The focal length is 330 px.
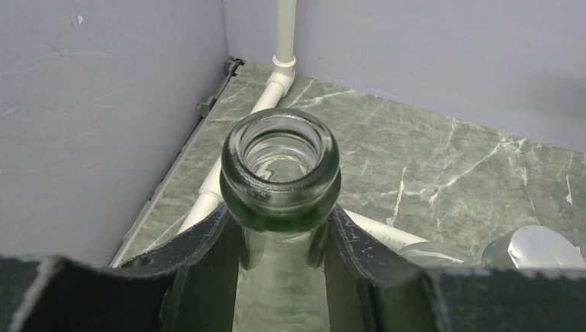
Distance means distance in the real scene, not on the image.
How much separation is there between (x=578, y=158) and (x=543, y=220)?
13.9 centimetres

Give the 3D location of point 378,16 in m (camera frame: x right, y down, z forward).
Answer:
(0.111, -0.194, 0.419)

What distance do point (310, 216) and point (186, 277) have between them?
49 millimetres

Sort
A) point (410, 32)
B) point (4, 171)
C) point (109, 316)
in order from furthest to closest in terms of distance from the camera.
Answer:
point (410, 32) > point (4, 171) > point (109, 316)

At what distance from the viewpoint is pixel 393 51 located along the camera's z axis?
449 millimetres

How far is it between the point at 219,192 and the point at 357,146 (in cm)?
20.0

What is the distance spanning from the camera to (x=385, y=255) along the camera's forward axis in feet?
0.269

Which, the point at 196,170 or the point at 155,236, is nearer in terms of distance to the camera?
the point at 155,236

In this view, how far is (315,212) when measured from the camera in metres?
0.106

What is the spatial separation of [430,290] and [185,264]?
0.055m

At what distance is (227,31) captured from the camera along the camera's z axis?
512mm

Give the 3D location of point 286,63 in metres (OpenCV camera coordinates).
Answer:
(-0.009, -0.148, 0.472)

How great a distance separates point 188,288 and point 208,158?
15.05 inches

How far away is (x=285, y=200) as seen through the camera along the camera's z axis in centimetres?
9.9

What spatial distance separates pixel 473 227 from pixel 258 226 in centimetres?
37.9

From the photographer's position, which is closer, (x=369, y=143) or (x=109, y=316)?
(x=109, y=316)

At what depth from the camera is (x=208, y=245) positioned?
0.288 ft

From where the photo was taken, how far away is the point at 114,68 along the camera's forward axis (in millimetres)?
306

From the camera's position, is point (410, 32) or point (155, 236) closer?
point (155, 236)

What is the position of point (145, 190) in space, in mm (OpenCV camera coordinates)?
(-184, 31, 413)

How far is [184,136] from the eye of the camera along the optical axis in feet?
1.560

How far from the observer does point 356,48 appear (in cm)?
46.4

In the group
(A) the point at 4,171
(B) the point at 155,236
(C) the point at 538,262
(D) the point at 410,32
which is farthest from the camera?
(D) the point at 410,32
